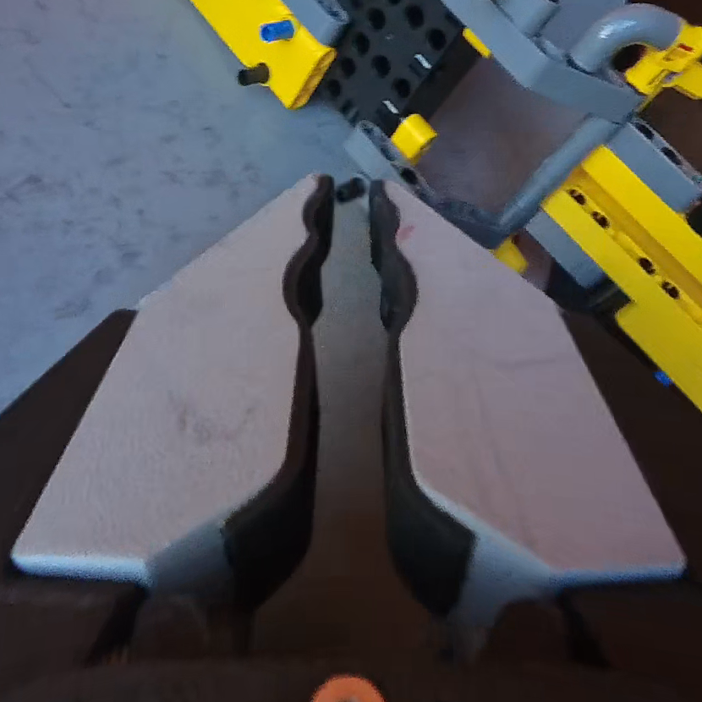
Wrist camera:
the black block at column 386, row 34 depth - 15.3 cm
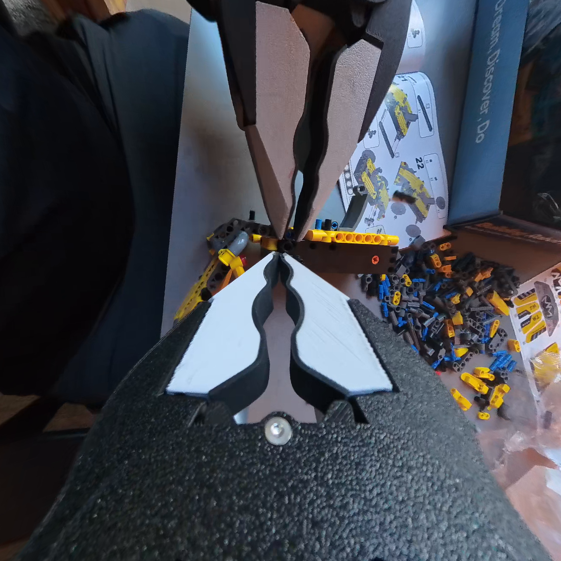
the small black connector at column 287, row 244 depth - 16.0 cm
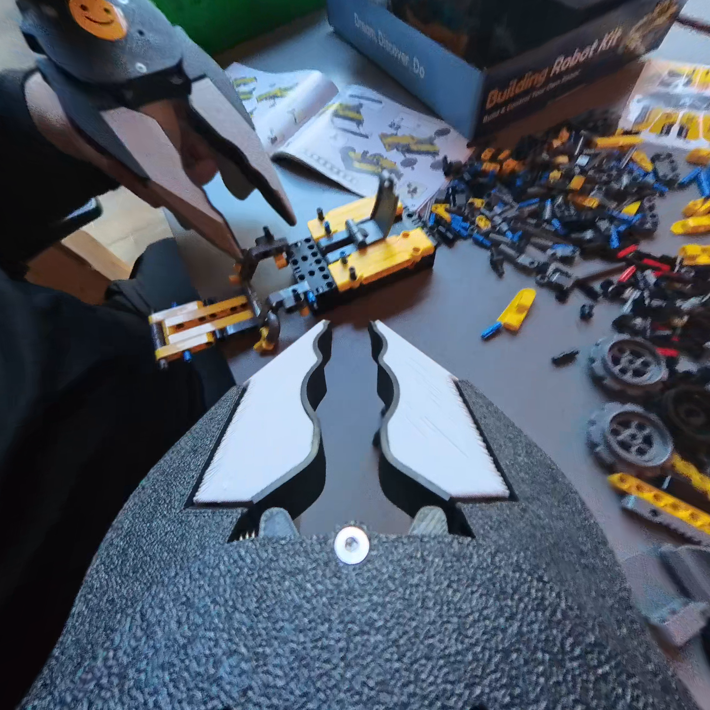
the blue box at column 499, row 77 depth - 24.5 cm
